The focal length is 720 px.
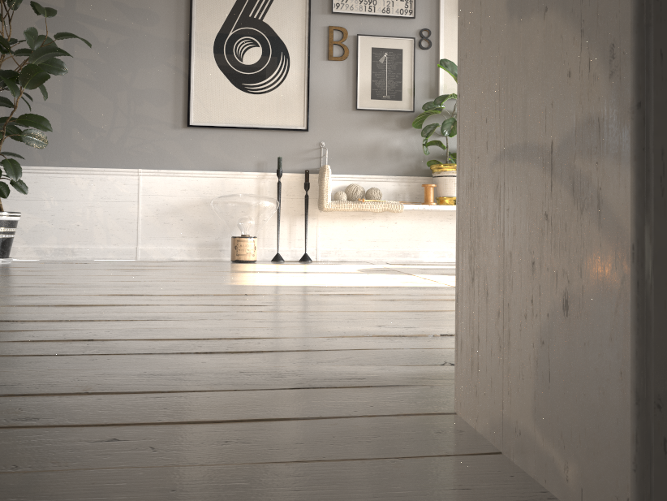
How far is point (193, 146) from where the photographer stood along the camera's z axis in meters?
4.81

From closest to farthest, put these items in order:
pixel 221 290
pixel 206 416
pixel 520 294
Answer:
pixel 520 294 → pixel 206 416 → pixel 221 290

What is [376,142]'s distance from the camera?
16.3 ft

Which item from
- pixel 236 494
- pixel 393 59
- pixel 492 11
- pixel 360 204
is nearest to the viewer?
pixel 236 494

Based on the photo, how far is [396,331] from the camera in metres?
1.60

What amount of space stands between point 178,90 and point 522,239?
438 cm

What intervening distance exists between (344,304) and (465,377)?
1.33 m

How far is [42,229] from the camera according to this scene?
470 centimetres

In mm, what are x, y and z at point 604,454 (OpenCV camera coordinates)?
(205, 153, 546)

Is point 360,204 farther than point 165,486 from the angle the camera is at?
Yes

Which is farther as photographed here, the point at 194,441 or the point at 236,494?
the point at 194,441

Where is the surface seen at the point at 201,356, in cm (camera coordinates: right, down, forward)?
(-23, 19, 131)

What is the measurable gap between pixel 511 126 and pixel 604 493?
1.18ft

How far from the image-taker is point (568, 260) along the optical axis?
602 mm

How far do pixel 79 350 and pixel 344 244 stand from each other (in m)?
3.66

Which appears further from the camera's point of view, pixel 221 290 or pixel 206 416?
pixel 221 290

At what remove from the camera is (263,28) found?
4.81 m

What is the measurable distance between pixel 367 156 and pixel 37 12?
7.40 feet

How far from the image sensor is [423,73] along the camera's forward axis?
499cm

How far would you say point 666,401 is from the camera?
0.51 m

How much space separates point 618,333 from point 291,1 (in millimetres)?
4684

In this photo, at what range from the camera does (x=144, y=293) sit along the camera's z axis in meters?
2.43

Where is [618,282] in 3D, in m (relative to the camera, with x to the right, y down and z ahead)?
(0.21, 0.02, 0.52)
